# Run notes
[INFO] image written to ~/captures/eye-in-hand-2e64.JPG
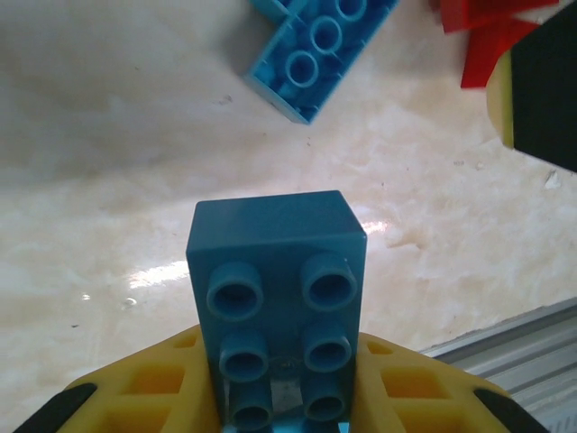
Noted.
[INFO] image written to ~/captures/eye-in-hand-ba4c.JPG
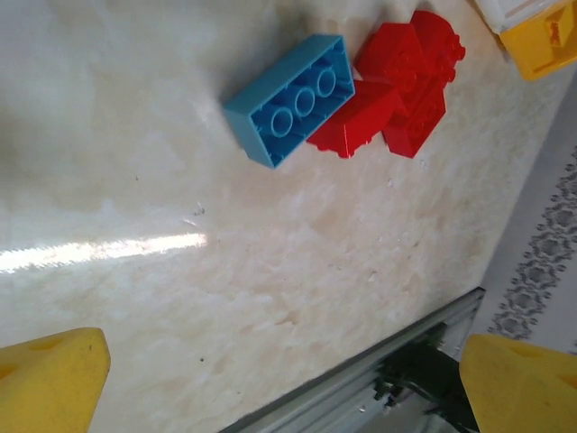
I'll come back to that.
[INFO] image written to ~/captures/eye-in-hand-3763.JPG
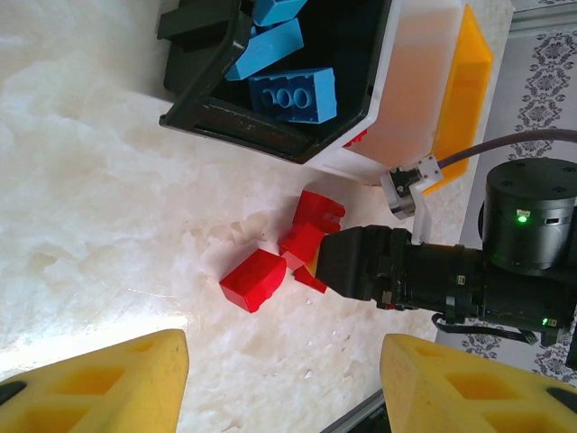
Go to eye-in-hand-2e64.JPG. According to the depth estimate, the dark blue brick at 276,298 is 69 millimeters from the camera.
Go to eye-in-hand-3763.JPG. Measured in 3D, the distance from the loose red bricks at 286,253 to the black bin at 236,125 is 128 millimeters.
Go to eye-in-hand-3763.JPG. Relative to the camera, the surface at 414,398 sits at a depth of 72 millimeters.
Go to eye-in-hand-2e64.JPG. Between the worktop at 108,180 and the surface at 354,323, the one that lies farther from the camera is the worktop at 108,180.
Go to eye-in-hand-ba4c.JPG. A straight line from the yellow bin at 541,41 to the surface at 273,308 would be 313 millimeters long.
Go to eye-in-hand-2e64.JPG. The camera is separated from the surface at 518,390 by 293 millimeters.
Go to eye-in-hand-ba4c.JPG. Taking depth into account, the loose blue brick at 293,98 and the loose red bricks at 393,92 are 67 millimeters apart.
